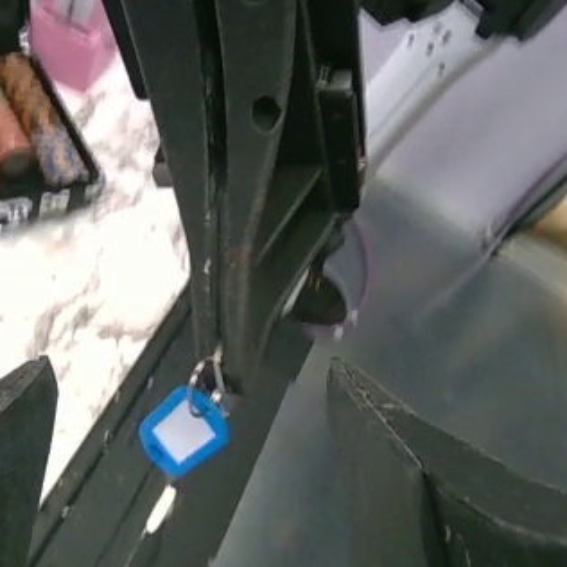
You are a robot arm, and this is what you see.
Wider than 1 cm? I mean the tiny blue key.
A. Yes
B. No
A
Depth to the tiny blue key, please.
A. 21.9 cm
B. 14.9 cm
A
